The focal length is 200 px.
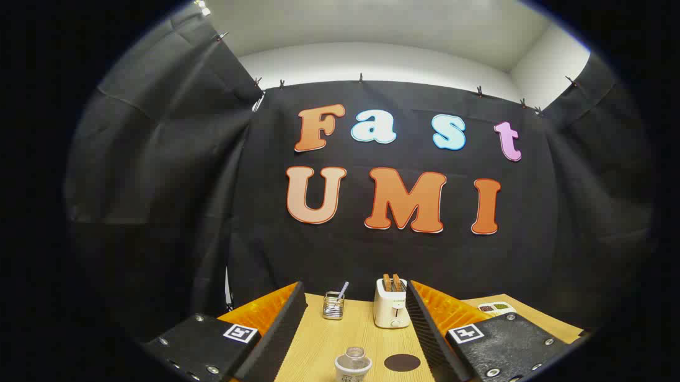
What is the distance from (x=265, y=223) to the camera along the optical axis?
95.8 centimetres

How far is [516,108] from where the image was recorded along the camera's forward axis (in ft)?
2.987

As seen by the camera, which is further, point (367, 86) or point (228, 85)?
point (367, 86)

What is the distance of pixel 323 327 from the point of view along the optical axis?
496mm

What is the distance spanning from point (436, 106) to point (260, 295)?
1.551 m

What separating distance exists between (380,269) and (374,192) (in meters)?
0.391

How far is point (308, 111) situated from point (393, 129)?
20.79 inches

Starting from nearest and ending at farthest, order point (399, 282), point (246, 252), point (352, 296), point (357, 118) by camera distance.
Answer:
point (399, 282) < point (352, 296) < point (246, 252) < point (357, 118)

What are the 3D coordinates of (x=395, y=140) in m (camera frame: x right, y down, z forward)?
(0.272, -0.297, 0.968)

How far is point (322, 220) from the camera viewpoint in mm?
902

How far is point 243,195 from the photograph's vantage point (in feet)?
3.316

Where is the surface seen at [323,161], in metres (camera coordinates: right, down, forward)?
(-0.084, -0.170, 0.998)

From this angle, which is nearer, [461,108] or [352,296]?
[352,296]

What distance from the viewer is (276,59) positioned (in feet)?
4.901

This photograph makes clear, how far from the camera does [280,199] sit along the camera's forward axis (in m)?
0.977

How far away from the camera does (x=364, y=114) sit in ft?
3.492

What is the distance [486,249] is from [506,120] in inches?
37.22
